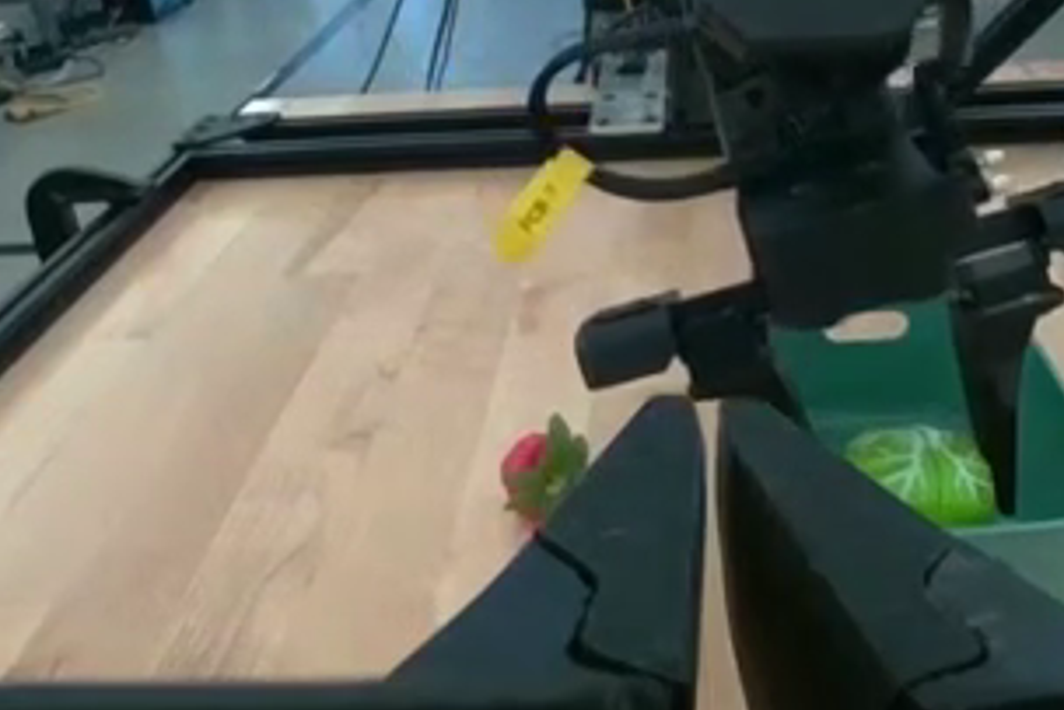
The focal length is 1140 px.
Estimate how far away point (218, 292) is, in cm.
63.9
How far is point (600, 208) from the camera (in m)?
0.706
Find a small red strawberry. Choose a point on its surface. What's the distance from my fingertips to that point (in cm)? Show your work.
Where the fingertips would meet: at (716, 458), depth ≈ 11.0 cm
Small red strawberry: at (544, 463), depth ≈ 42.5 cm
Forward = object depth - fingertip depth = 42.5 - 11.0 = 31.5 cm
Right of the fingertips ≈ -3.5 cm
Down from the fingertips ≈ 5.7 cm
Distance = √(forward² + right² + down²) = √(31.5² + (-3.5)² + 5.7²) = 32.2 cm
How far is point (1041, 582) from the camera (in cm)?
32.7
